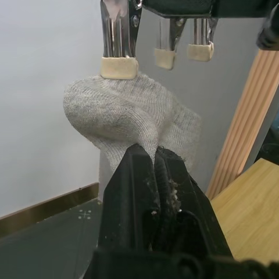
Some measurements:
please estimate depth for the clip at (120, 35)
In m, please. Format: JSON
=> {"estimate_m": 0.114}
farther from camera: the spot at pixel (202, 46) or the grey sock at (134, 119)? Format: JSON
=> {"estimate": "spot at pixel (202, 46)"}
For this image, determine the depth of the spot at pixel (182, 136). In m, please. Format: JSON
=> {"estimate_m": 0.128}
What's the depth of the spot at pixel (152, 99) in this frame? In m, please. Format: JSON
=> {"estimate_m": 0.116}
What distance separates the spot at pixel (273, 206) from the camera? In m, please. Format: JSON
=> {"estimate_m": 0.321}
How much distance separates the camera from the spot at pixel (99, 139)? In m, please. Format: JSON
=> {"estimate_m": 0.107}
